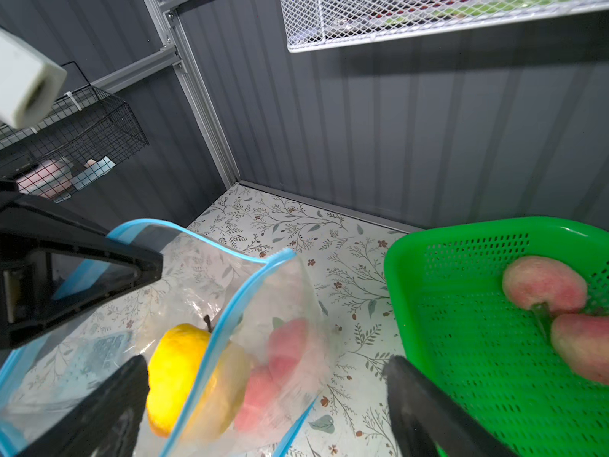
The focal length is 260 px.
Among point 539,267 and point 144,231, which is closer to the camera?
point 144,231

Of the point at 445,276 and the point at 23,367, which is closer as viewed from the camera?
the point at 23,367

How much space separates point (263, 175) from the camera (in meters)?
0.774

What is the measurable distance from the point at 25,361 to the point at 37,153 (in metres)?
0.509

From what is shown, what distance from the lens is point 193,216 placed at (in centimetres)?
78.4

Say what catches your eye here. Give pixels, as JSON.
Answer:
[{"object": "bagged yellow peach", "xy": [176, 368]}]

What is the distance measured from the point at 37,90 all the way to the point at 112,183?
1.980 ft

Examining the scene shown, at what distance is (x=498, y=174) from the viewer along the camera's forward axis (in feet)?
1.404

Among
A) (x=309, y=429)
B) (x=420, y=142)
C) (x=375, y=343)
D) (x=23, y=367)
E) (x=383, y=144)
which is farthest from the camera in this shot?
(x=383, y=144)

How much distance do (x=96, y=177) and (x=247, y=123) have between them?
37.5 centimetres

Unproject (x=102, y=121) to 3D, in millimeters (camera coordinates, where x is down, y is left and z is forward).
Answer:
(-213, 429, 485)

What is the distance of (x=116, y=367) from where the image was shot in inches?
7.97

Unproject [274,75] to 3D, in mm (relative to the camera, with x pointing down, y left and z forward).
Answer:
(-298, 66, 525)

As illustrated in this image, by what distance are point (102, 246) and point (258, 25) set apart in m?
0.515

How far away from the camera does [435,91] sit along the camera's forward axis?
400 millimetres

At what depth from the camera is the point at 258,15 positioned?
0.464 m

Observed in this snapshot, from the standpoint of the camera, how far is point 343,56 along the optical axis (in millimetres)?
433

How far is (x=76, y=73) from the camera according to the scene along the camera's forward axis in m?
0.454
